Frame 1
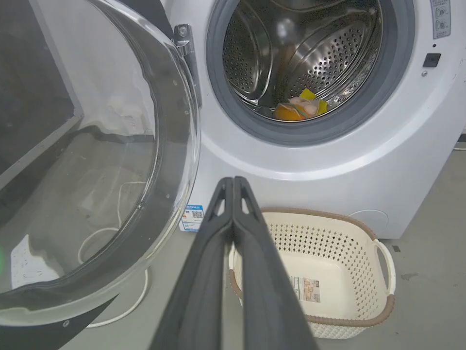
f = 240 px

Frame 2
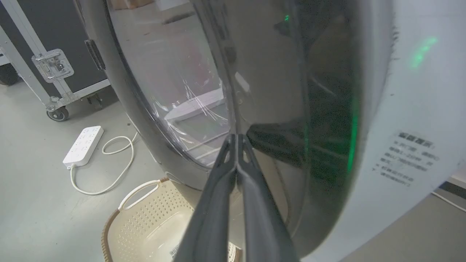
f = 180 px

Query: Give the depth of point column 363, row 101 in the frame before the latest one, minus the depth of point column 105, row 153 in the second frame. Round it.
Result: -14 inches
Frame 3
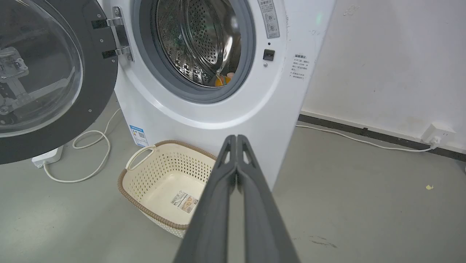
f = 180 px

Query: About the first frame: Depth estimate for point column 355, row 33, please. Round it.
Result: approximately 25 inches
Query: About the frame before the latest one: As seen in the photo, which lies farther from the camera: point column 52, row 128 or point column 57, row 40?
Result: point column 52, row 128
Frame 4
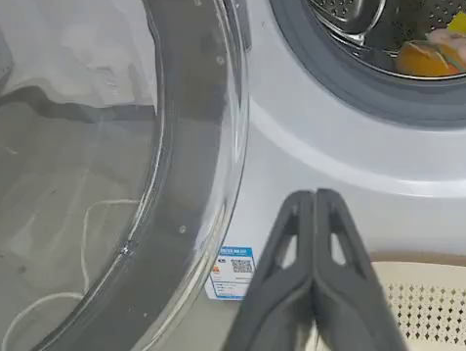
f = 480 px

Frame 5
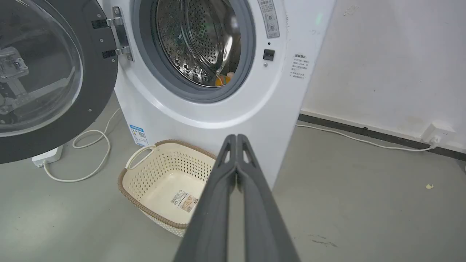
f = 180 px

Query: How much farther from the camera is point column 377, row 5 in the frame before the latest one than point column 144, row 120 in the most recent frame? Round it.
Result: 5 inches
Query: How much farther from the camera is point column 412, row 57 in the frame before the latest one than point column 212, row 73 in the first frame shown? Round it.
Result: 9 inches
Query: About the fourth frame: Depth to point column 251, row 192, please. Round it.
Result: approximately 22 inches
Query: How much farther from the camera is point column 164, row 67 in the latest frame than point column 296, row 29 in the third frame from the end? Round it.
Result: 9 inches
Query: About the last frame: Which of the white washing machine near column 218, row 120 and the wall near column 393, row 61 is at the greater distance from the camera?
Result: the wall
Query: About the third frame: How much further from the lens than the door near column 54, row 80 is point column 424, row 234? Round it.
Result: approximately 8 inches
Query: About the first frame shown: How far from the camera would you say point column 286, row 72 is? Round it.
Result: approximately 31 inches
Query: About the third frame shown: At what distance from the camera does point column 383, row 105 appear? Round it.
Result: approximately 33 inches
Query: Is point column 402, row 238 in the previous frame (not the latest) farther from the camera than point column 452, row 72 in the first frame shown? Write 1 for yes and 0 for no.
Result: 1
